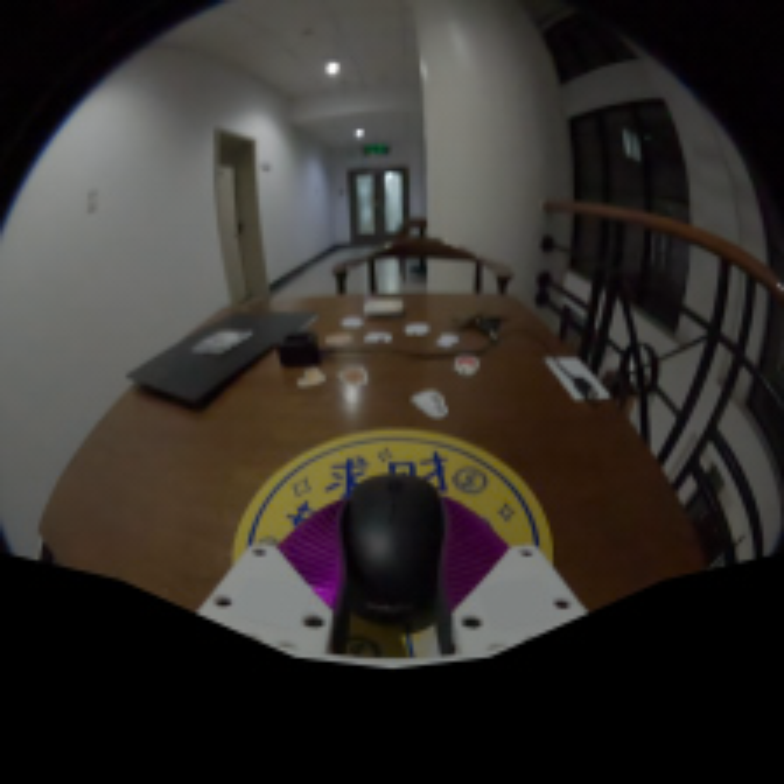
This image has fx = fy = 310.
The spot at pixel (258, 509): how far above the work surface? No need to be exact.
Its height is 0 mm.
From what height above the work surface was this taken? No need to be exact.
The camera is at 186 mm.
